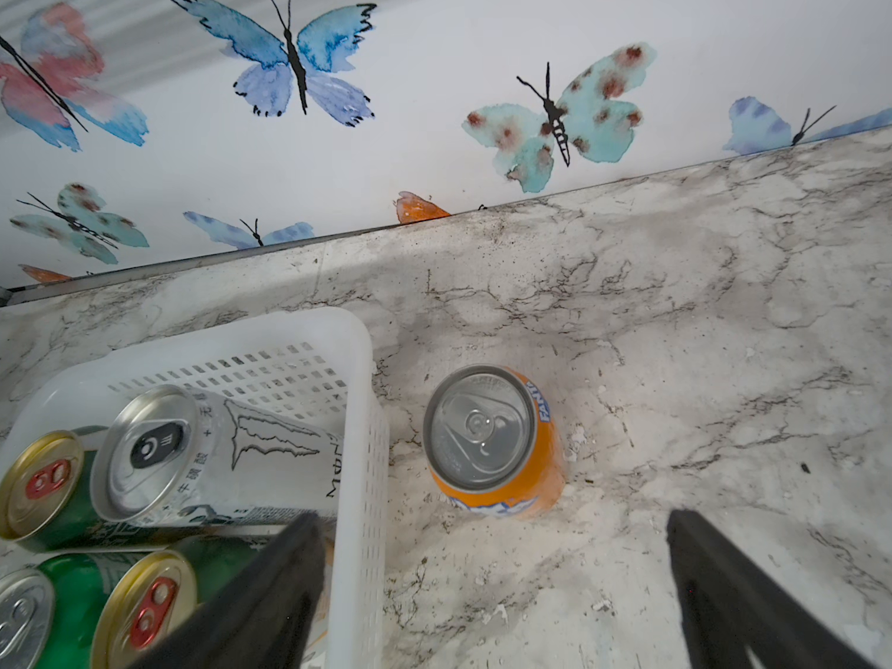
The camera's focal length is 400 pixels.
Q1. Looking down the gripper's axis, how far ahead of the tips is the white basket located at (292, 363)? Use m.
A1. about 0.162 meters

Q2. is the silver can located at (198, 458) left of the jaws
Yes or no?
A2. yes

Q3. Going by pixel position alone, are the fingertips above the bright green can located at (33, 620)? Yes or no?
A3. yes

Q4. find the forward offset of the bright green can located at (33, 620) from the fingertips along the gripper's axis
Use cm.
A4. about 4.2 centimeters

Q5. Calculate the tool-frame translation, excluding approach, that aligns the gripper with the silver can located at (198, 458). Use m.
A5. left: 0.125 meters, then down: 0.040 meters

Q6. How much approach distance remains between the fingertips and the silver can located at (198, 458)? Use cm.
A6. about 6.2 centimeters

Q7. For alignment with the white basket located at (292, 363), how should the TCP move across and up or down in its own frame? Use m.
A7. left: 0.133 meters, then down: 0.060 meters

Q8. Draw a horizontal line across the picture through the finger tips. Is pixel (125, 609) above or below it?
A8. below

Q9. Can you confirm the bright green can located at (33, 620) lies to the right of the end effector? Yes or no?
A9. no

